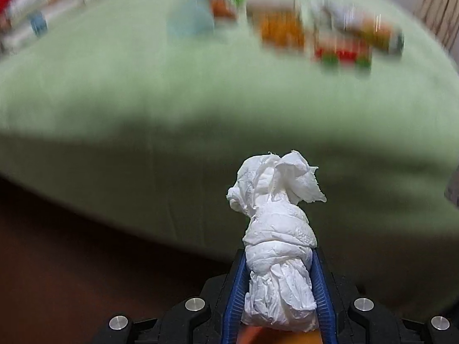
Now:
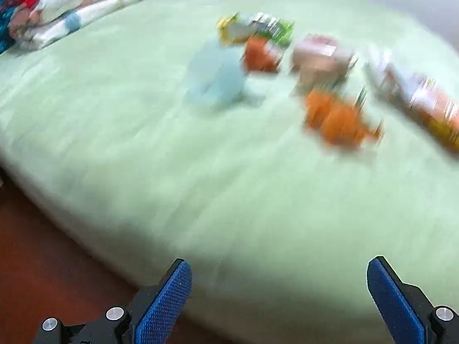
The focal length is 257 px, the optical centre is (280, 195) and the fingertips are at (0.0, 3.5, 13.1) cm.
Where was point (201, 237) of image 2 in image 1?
[192, 113]
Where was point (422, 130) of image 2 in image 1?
[357, 42]
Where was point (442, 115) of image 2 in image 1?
[369, 26]
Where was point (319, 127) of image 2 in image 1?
[273, 38]
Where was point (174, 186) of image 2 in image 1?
[166, 88]
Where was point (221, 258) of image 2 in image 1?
[210, 123]
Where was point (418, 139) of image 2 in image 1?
[353, 47]
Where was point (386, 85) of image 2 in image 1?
[325, 18]
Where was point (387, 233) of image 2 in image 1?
[330, 91]
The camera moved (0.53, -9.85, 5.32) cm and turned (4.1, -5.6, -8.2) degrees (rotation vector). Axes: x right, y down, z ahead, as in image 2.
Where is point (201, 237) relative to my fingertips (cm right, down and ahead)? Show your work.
Same point in image 1: (192, 113)
Lens distortion: too large to triangulate
Estimated depth ≈ 17.1 cm
Right of the camera ≈ -5.5 cm
Down from the camera ≈ 2.9 cm
Offset = (right, down, depth) - fingertips = (-5.5, 2.9, 17.1) - (0.0, 3.5, 13.1) = (-5.5, -0.6, 4.0) cm
Between the fingers? no
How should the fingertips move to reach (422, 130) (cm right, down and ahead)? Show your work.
Same point in image 1: (357, 42)
Lens distortion: too large to triangulate
Estimated depth ≈ 25.7 cm
Right of the camera ≈ 16.4 cm
Down from the camera ≈ -7.6 cm
Offset = (right, down, depth) - fingertips = (16.4, -7.6, 25.7) - (0.0, 3.5, 13.1) = (16.4, -11.1, 12.6) cm
Between the fingers? no
